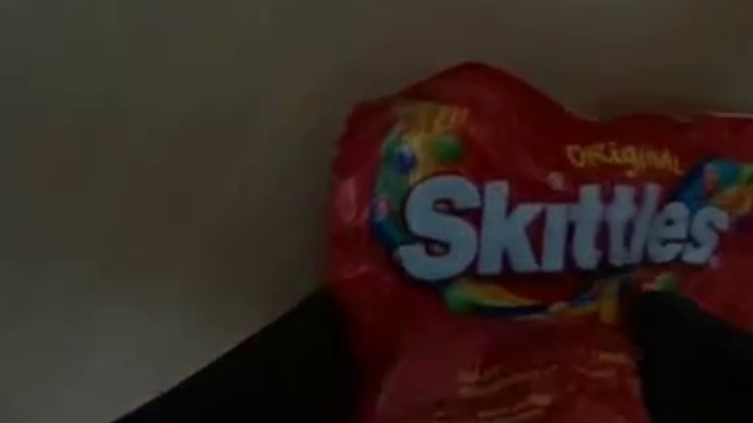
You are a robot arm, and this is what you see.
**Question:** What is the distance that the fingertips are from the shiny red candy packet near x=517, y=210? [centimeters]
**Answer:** The shiny red candy packet near x=517, y=210 sits 2.7 centimeters from the gripper's fingertips.

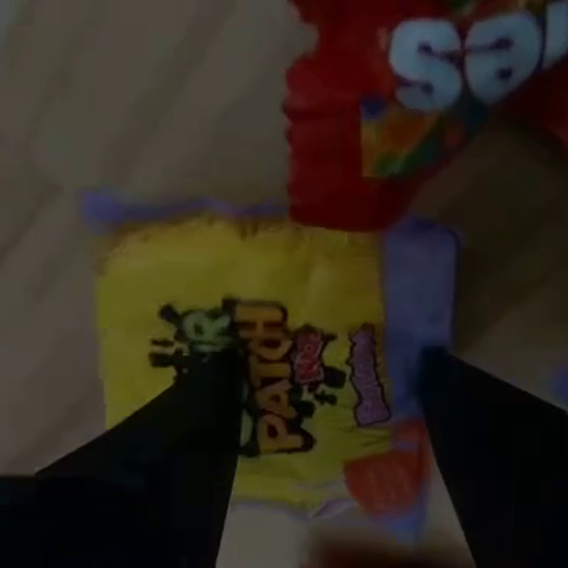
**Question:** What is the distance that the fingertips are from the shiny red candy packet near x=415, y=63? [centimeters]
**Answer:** The shiny red candy packet near x=415, y=63 sits 6.6 centimeters from the gripper's fingertips.

